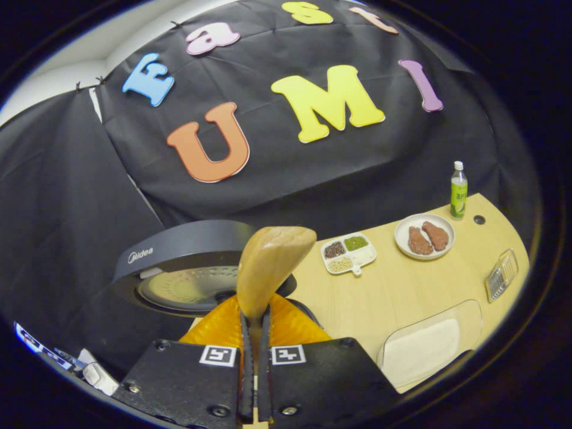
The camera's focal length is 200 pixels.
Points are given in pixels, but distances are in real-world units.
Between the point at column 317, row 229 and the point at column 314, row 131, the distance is 42.8 cm.
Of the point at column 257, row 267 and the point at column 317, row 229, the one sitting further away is the point at column 317, row 229.
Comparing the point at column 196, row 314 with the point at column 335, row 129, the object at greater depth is the point at column 335, row 129.
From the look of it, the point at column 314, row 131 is 61.8 cm from the camera.
